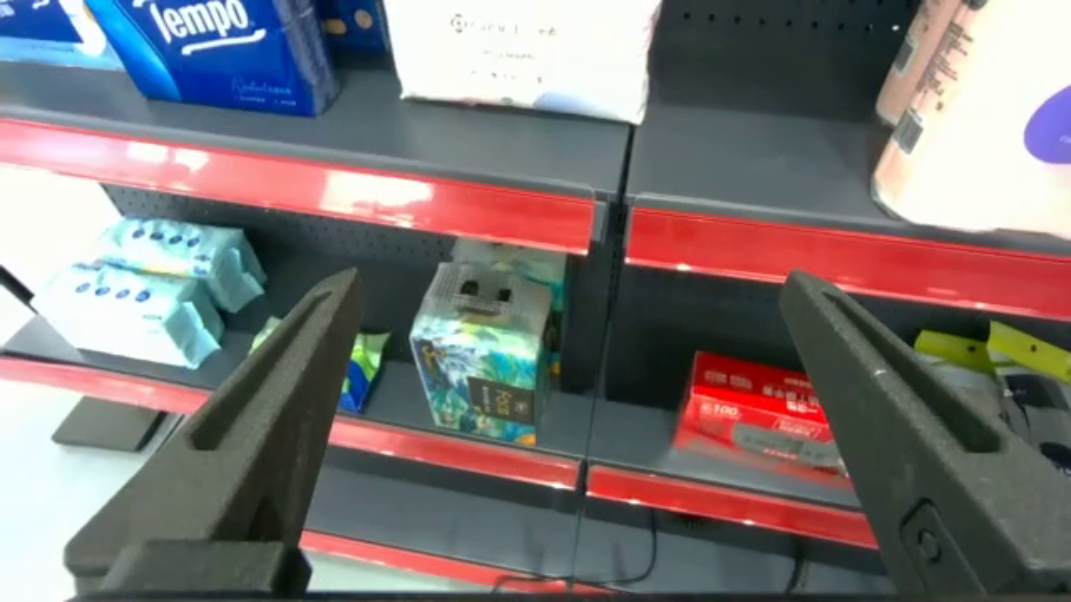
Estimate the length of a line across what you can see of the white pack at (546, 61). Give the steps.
Physical size ≈ 19.4 cm
Endpoints: (395, 61), (646, 61)
Size in pixels = 646 - 395 = 251 px
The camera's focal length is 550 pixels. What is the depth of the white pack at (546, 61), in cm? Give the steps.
Distance from the camera = focal length × physical size / size in pixels = 550 × 19.4 / 251 = 42.5 cm
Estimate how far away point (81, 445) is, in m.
1.219
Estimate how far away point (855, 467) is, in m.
0.098
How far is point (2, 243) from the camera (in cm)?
135.9
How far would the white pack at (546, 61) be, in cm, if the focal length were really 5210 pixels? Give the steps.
Distance from the camera = focal length × physical size / size in pixels = 5210 × 19.4 / 251 = 402.7 cm
